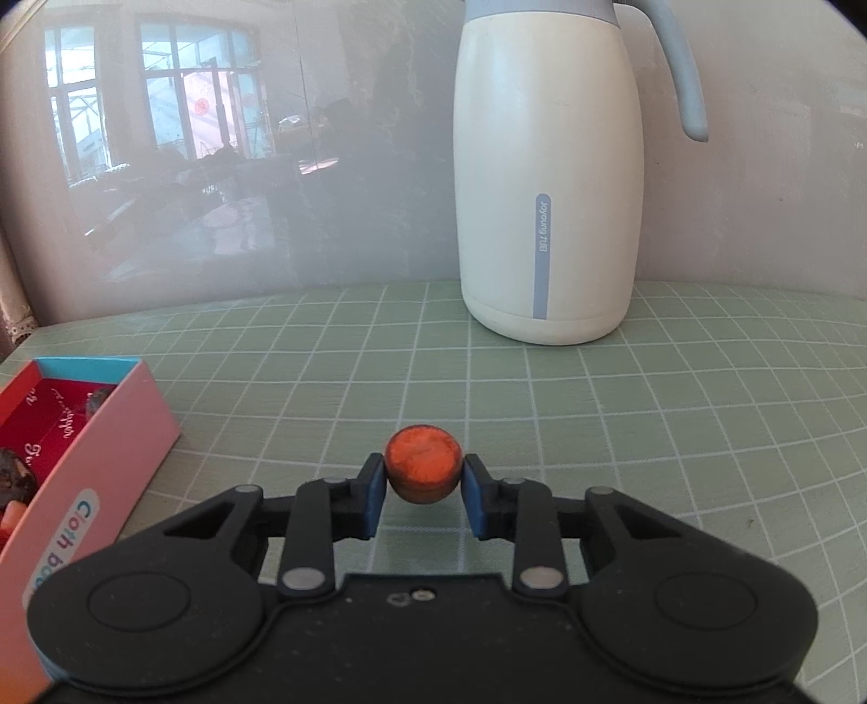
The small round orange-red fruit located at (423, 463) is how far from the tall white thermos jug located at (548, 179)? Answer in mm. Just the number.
164
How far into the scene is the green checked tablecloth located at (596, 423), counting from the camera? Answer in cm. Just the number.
19.7
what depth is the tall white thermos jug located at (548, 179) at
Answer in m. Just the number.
0.193
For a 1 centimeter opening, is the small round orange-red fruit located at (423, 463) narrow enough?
no
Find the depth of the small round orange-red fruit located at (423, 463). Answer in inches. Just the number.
4.7
